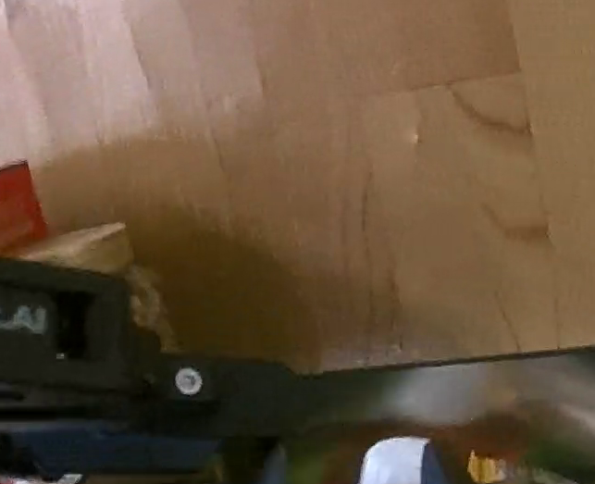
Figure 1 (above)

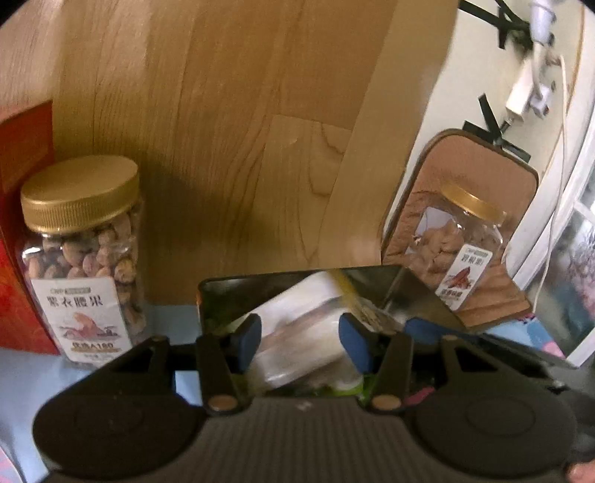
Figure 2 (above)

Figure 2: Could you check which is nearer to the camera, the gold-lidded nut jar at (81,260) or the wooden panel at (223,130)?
The gold-lidded nut jar.
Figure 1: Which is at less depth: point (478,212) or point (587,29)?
Point (587,29).
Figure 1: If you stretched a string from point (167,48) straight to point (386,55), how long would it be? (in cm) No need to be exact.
Approximately 13cm.
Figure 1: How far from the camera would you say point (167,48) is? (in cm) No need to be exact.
Approximately 39cm.
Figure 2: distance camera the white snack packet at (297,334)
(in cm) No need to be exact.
Approximately 15cm.
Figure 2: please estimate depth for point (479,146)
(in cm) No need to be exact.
Approximately 30cm.
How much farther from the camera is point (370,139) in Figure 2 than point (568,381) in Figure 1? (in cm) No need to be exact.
4cm.
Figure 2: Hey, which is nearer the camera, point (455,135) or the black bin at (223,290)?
The black bin at (223,290).
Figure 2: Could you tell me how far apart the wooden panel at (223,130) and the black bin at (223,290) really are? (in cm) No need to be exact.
Approximately 14cm.
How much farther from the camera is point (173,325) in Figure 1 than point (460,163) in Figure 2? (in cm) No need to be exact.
12cm.
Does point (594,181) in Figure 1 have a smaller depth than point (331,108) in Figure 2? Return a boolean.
False
